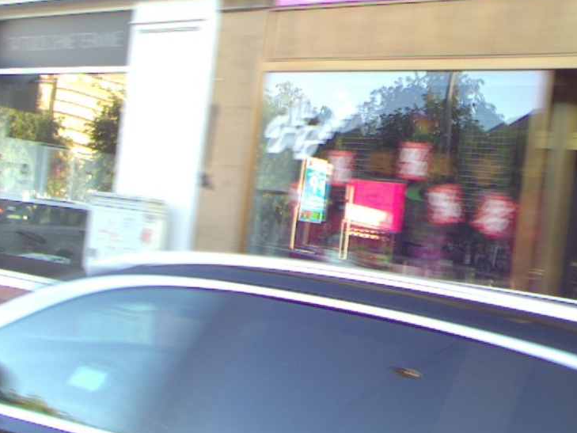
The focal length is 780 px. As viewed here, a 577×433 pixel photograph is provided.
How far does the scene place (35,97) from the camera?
1281 centimetres

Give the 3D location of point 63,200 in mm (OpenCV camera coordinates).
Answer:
(-3118, -202, 10974)

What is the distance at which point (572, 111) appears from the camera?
6.34 meters

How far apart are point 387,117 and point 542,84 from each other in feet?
15.3

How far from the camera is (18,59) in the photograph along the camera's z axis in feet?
32.3

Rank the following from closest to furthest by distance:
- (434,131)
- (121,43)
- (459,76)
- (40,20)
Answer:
(459,76) < (434,131) < (121,43) < (40,20)

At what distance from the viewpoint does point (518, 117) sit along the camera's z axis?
12725 mm

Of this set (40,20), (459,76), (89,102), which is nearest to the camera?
(459,76)

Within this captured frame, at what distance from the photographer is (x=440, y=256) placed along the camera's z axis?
636cm

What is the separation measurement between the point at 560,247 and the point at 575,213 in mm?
405

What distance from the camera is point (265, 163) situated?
750cm

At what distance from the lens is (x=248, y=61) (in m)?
7.45

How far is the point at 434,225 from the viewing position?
21.1 ft

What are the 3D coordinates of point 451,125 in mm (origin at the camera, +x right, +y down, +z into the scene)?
(2558, -1372, 12229)

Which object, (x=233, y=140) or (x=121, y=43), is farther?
(x=121, y=43)

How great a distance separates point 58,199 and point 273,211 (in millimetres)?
4773

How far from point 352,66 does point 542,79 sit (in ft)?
5.46

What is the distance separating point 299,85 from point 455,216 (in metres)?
2.43

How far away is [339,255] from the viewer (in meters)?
7.02

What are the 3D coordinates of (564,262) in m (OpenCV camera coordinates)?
(2.31, 0.37, 6.45)

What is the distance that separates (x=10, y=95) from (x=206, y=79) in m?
4.11

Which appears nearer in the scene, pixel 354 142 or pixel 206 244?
pixel 206 244

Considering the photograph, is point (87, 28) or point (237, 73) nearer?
point (237, 73)
